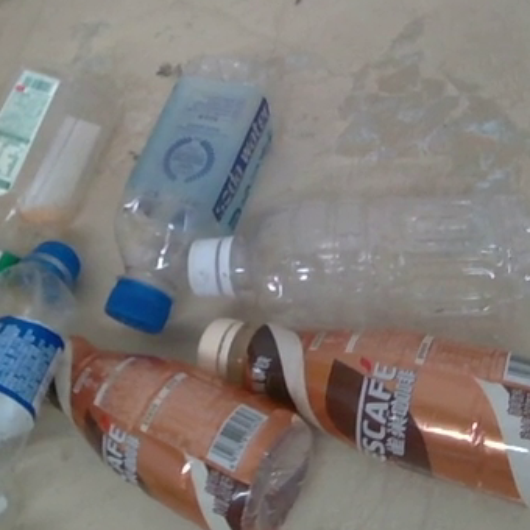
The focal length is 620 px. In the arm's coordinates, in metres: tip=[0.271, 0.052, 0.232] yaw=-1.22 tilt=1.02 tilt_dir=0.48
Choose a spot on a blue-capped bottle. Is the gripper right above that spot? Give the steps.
Blue-capped bottle: at (186, 190)
Spot straight below the gripper: (375, 513)
Error right in the image: about -0.081 m
Error up in the image: about 0.147 m
Image right, in the arm's axes = (cos(yaw), sin(yaw)) = (cos(-1.22), sin(-1.22)) = (0.344, -0.939)
Image up, in the arm's axes = (-sin(yaw), cos(yaw)) = (0.939, 0.344)
Move = error right * image right + error up * image up = -0.081 * (0.344, -0.939) + 0.147 * (0.939, 0.344) = (0.110, 0.127) m
Goal = tip + move = (0.271, 0.052) + (0.110, 0.127) = (0.381, 0.179) m
Length of the move = sqrt(0.110^2 + 0.127^2) = 0.168 m
Lined up (within 0.02 m)? 0.168 >= 0.02, so no
